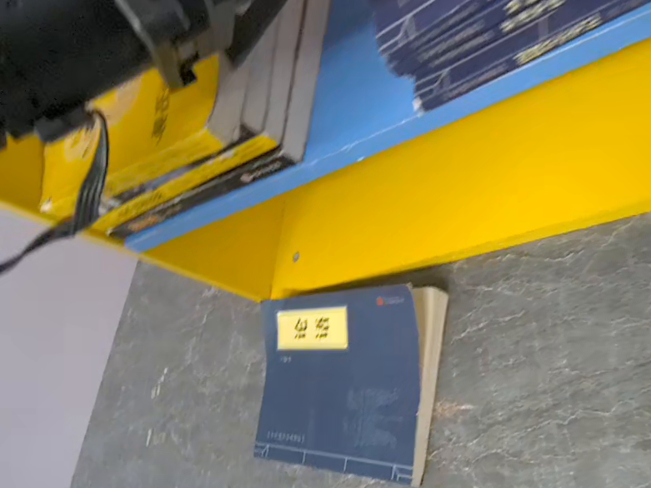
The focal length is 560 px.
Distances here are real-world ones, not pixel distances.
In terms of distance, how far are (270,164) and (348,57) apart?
0.072 m

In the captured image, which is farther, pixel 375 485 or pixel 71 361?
pixel 71 361

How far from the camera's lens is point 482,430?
0.346 metres

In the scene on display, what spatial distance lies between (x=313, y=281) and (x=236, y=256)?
7.6 cm

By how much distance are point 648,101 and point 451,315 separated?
0.188 metres

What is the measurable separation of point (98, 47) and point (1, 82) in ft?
0.082

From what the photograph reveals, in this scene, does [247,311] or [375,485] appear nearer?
[375,485]

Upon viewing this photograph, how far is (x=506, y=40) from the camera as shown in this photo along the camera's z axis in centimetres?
22.4

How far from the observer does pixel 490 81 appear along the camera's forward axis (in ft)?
0.786

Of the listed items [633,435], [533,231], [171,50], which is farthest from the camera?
[533,231]

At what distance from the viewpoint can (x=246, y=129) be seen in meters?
0.319

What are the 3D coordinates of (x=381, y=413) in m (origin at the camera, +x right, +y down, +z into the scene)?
(0.042, 0.115, 0.401)

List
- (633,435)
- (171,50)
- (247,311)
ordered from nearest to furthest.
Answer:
1. (171,50)
2. (633,435)
3. (247,311)

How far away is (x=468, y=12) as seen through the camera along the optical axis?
0.221m

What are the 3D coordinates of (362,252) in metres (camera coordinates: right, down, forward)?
(0.035, 0.008, 0.483)

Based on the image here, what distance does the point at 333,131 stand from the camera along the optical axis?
0.324 meters

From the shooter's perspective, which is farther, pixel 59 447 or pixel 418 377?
pixel 59 447

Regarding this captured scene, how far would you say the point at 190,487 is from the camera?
22.63 inches

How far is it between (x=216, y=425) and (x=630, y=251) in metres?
0.423

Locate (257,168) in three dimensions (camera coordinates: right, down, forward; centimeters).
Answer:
(-3.4, -3.9, 35.1)

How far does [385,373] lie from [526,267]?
125 millimetres

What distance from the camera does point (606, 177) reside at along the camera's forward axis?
328mm

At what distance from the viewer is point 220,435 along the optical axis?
565 millimetres
